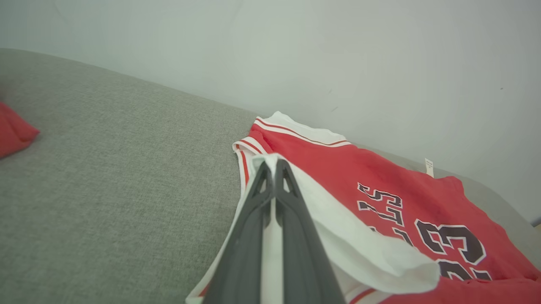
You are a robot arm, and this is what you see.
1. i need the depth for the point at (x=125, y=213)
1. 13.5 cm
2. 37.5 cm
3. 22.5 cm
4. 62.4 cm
1
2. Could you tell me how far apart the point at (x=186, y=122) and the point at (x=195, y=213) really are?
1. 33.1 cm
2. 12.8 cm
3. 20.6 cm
2
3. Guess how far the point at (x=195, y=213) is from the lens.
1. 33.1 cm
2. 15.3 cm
2
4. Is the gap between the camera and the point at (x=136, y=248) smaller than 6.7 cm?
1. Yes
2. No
2
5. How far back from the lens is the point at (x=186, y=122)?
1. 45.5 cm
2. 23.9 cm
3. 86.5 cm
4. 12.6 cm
2
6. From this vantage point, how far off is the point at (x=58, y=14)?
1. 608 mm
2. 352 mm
2
